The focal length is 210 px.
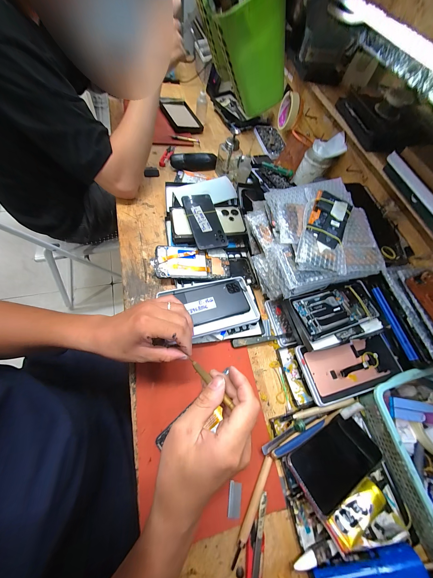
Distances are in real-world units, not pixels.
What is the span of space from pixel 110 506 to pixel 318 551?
31.0 centimetres

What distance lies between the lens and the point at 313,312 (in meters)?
0.373

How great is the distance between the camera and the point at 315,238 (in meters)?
0.346

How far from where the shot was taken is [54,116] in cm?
37.0

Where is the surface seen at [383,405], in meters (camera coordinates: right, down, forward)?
(0.268, 0.186, 0.334)

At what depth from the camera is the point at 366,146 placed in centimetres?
40.5

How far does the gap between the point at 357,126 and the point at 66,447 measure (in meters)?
0.765

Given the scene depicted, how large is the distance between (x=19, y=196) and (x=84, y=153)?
0.282 metres

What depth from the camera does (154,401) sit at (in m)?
0.341

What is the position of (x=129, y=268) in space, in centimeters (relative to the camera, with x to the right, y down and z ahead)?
(-18.4, -4.4, 43.9)

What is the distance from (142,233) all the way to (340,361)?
487 mm

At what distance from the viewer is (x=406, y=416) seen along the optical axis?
0.336 m

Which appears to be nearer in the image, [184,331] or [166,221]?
[184,331]

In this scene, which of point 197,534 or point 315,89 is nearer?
point 197,534

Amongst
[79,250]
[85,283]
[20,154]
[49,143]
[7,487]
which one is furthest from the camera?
[85,283]

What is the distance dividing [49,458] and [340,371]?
458 millimetres

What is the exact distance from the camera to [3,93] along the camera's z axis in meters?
0.351

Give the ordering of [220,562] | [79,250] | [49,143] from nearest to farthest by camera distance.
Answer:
[220,562] → [49,143] → [79,250]

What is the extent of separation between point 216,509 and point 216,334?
0.246 meters

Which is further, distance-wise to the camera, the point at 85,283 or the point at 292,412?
the point at 85,283

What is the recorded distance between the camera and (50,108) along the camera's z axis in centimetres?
36.3

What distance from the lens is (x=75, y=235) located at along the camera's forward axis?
0.672 m

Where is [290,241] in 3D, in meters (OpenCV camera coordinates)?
(0.127, -0.082, 0.357)
